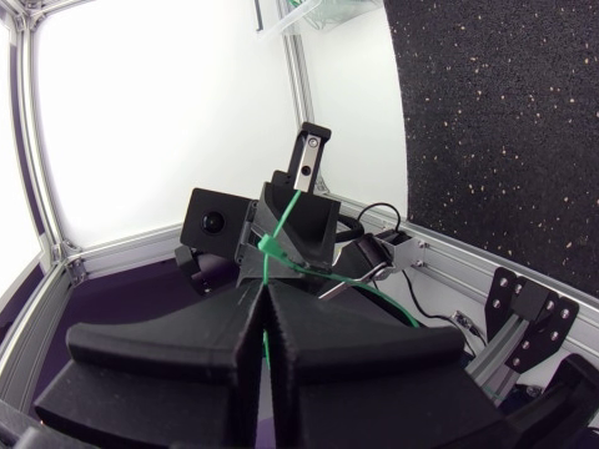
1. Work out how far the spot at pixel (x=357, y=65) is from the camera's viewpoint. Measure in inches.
About 21.3 inches.
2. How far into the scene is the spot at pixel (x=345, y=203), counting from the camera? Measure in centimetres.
It's roughly 70.7 centimetres from the lens.
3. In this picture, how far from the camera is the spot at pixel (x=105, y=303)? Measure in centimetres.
Looks like 188.3 centimetres.
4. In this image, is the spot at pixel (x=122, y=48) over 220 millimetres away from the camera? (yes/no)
Yes
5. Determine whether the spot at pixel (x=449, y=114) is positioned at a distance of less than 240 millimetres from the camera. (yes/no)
No
